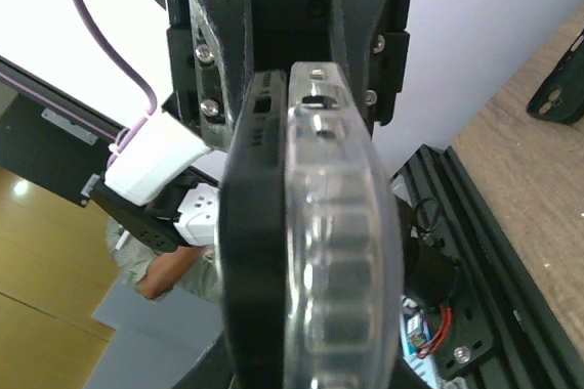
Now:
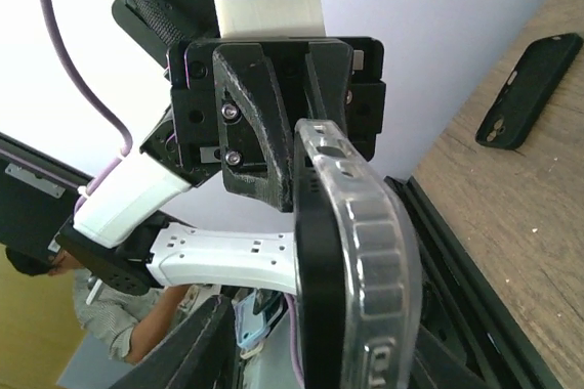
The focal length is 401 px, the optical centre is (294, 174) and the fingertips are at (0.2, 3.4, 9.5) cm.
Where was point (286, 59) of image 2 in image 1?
[313, 1]
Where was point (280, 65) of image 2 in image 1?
[305, 6]
